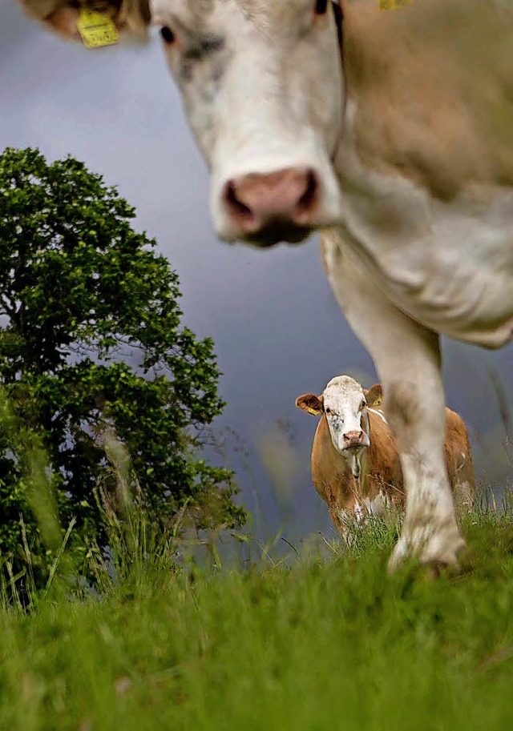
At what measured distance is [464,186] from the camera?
4164 mm

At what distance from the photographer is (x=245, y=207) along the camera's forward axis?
10.5ft

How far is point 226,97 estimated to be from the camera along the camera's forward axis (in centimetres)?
354

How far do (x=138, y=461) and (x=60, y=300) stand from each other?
336 cm

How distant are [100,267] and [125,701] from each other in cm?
1437

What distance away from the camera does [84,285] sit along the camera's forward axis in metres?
15.5

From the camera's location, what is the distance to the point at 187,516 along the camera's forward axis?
133 inches

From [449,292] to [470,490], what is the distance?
242 inches

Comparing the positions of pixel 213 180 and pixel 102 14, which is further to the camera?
pixel 102 14

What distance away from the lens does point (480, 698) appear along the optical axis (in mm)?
1854

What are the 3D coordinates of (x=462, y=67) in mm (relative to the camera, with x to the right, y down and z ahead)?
(985, -1423, 4230)

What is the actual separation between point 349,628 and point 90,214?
1437 centimetres

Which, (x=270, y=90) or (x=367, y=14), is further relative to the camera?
(x=367, y=14)

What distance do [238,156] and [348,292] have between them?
1553 mm

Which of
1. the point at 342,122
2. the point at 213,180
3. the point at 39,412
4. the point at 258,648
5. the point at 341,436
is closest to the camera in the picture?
the point at 258,648

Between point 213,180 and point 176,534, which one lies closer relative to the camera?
point 213,180

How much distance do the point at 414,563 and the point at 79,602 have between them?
1.62 metres

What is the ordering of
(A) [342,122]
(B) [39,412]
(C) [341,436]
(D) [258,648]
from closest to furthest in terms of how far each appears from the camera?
(D) [258,648], (A) [342,122], (C) [341,436], (B) [39,412]

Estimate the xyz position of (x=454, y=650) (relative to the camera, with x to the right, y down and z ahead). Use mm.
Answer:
(556, 800, 2484)

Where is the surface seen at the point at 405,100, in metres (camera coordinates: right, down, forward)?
(0.70, -1.23, 4.12)

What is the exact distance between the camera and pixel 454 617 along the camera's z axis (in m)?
2.88

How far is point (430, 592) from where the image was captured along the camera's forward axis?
3.20 metres

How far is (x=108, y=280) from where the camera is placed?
15.7 metres
